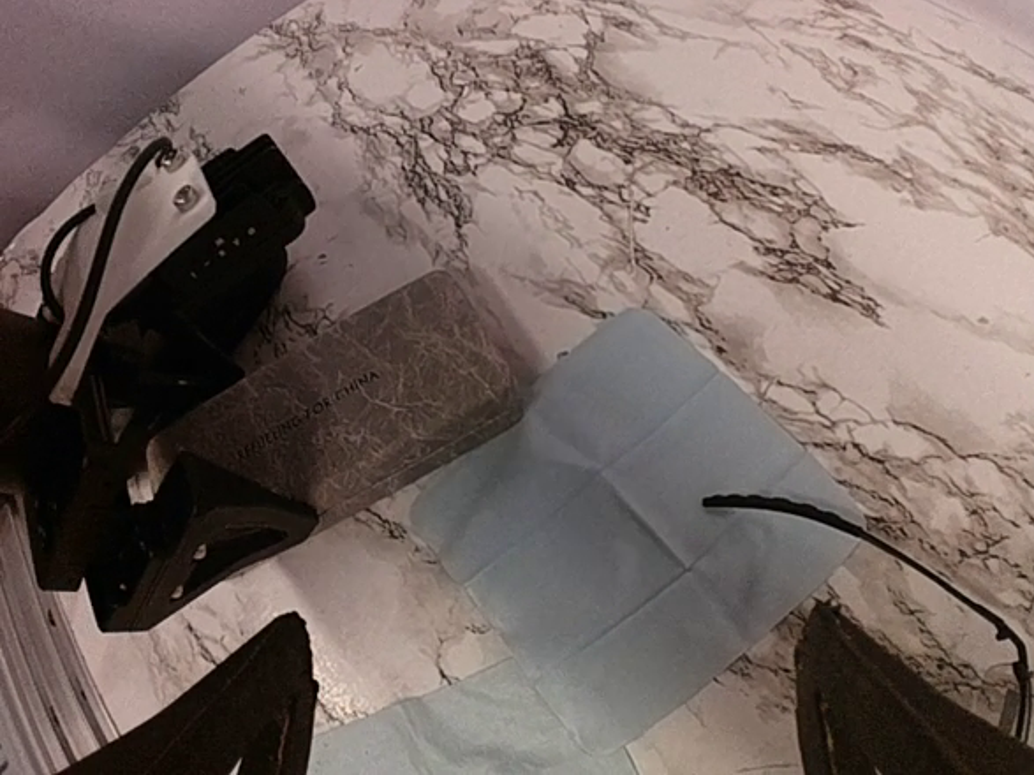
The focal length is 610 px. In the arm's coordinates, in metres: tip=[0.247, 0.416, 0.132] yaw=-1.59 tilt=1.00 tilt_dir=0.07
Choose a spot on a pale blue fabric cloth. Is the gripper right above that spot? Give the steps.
Pale blue fabric cloth: at (624, 590)
Going straight down, the gripper lands at: (599, 665)
Gap right in the image ≈ 0.009 m
Gap up in the image ≈ 0.027 m
Image right, in the arm's axes = (cos(yaw), sin(yaw)) = (cos(-1.59), sin(-1.59)) = (-0.019, -1.000)
Image up, in the arm's axes = (-sin(yaw), cos(yaw)) = (1.000, -0.019)
Move = gap right × image right + gap up × image up = 0.009 × (-0.019, -1.000) + 0.027 × (1.000, -0.019) = (0.027, -0.010) m
Goal = tip + move = (0.247, 0.416) + (0.027, -0.010) = (0.274, 0.406) m
Length of the move = √(0.027² + (-0.010)²) = 0.029 m
Lined up (within 0.02 m)? 0.029 ≥ 0.02, so no
